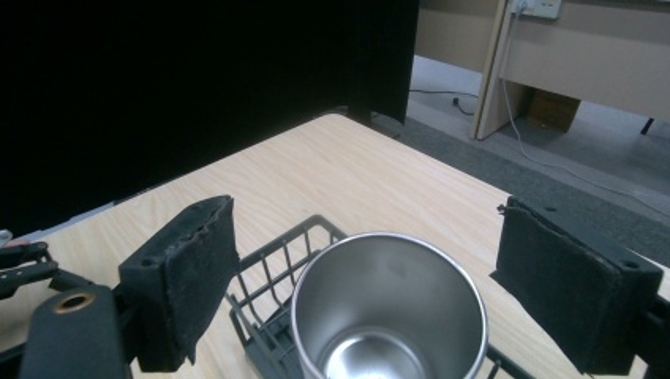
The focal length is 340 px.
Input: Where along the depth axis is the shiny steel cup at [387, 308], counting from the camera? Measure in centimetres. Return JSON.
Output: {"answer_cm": 20.9}
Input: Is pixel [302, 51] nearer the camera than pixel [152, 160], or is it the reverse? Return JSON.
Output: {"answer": "pixel [152, 160]"}
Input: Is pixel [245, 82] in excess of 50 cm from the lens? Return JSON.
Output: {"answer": true}
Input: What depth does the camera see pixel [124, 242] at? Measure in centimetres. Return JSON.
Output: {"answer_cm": 40.2}
